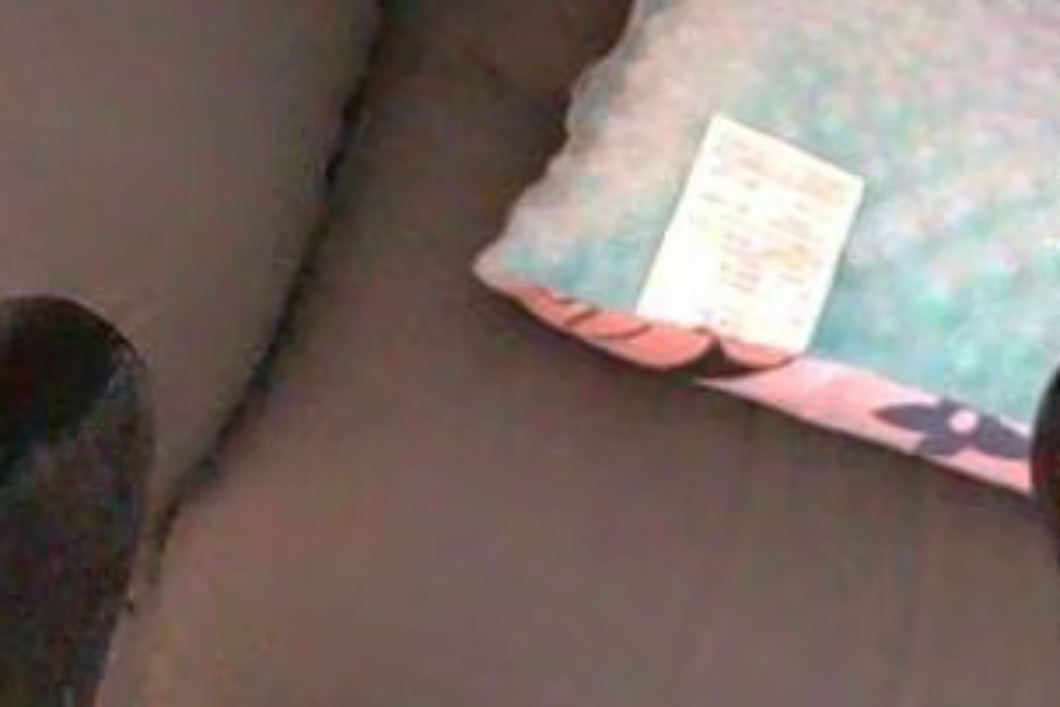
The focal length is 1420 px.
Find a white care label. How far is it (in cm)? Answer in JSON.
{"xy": [764, 215], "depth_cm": 40.1}
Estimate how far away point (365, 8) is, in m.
0.496
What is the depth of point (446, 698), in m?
0.423
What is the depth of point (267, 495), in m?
0.411
